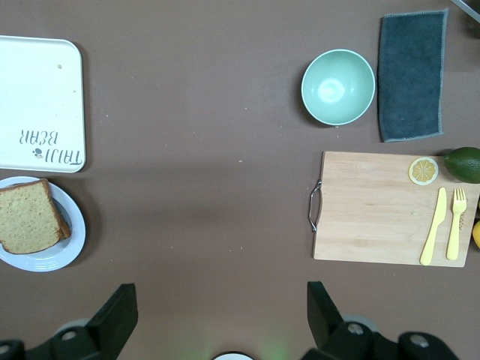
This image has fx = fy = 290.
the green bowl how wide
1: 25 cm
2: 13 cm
2
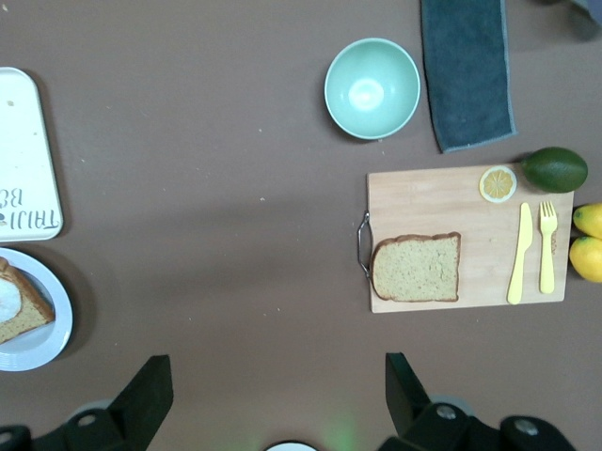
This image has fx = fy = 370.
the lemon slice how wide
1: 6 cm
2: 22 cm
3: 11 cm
1
